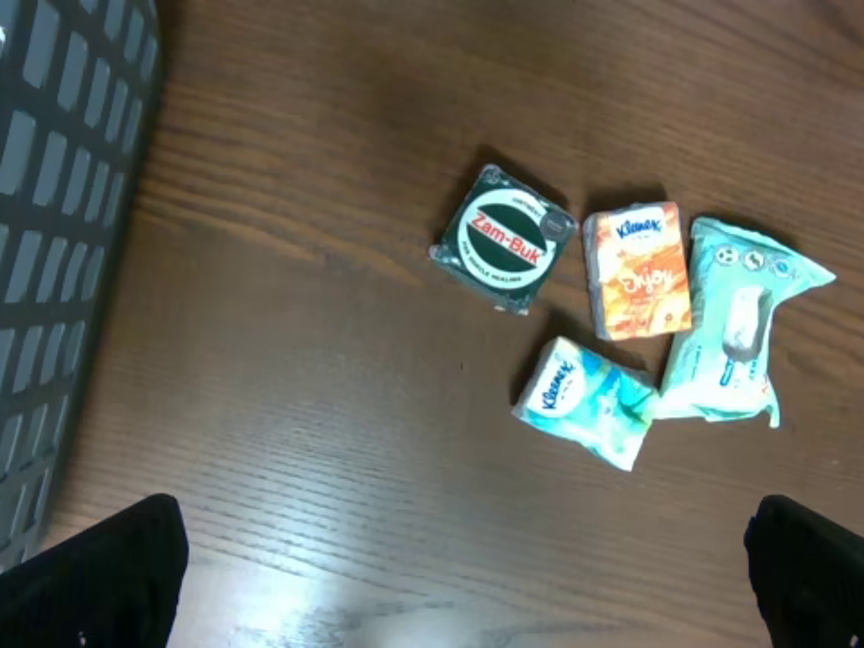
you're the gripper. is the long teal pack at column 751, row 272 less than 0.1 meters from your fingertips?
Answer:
no
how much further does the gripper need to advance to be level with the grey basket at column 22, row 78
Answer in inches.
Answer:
4.9
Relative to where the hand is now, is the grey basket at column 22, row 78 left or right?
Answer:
left
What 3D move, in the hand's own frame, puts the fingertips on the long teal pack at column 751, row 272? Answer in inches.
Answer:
6.6 right, 1.9 down, 9.6 forward
